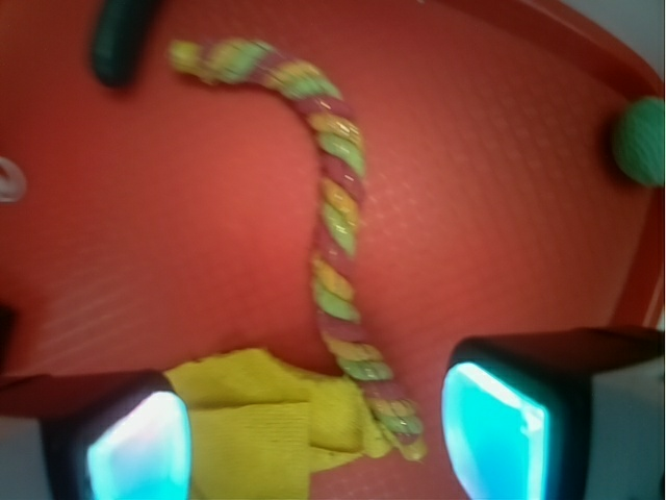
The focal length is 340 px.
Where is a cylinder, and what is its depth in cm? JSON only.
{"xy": [120, 43], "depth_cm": 13.8}
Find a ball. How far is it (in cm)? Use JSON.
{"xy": [640, 141], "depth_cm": 13.8}
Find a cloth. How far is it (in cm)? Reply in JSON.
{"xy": [255, 422], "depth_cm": 15.2}
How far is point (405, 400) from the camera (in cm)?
15.3
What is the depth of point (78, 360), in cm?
16.4
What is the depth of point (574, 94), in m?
0.155
